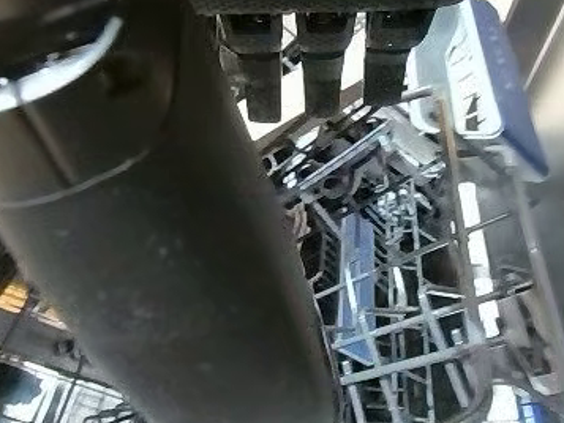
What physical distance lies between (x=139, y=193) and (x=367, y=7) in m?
0.047

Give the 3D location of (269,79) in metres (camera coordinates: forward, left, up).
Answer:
(0.140, 0.004, 0.039)

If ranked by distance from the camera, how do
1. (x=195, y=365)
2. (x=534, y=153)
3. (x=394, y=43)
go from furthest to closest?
(x=534, y=153), (x=394, y=43), (x=195, y=365)

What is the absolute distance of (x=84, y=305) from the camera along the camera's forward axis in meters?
0.061

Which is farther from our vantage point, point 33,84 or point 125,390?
point 125,390

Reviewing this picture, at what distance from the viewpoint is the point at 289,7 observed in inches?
2.93

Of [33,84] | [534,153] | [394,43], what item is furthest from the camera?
[534,153]

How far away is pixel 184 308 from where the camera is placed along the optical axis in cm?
6.3

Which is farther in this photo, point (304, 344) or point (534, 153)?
point (534, 153)

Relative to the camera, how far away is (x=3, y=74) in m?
0.048

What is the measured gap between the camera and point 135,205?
0.053 m

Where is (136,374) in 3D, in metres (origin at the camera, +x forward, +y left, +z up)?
(0.071, 0.021, -0.024)

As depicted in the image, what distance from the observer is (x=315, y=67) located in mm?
140

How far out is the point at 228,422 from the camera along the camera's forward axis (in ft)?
0.265

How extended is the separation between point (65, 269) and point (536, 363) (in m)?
0.174

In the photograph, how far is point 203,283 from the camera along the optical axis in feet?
0.203

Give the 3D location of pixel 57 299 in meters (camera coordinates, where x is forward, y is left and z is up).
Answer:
(0.062, 0.029, -0.011)

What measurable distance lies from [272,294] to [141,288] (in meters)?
0.019

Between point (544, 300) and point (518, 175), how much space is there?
0.231 ft

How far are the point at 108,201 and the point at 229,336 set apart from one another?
0.028 m

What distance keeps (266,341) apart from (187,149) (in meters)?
0.034

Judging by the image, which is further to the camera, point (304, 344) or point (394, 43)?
point (394, 43)

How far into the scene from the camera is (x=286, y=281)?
0.237 feet
